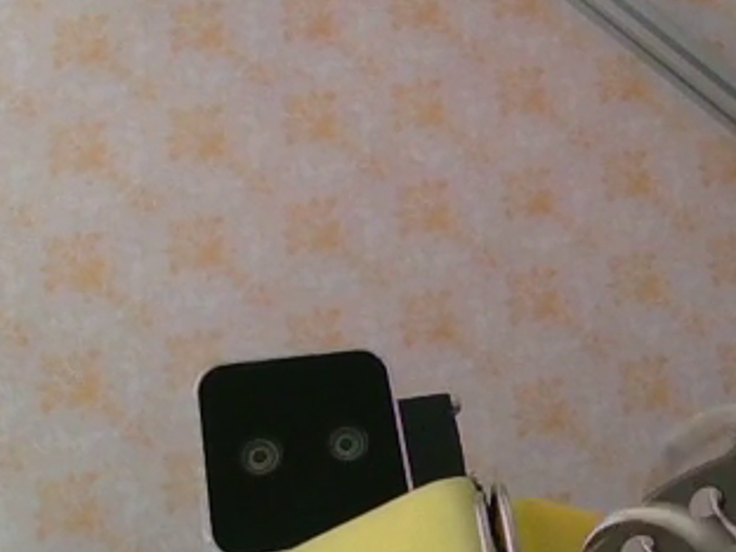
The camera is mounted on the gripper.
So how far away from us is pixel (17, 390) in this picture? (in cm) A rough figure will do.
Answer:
77 centimetres
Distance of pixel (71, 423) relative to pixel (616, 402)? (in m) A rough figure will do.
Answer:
0.44 metres
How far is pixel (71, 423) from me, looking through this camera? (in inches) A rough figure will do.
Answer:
30 inches
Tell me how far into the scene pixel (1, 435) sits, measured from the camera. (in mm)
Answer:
761 millimetres
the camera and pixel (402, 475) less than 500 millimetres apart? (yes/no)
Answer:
yes
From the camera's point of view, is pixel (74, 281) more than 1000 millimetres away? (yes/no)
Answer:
no
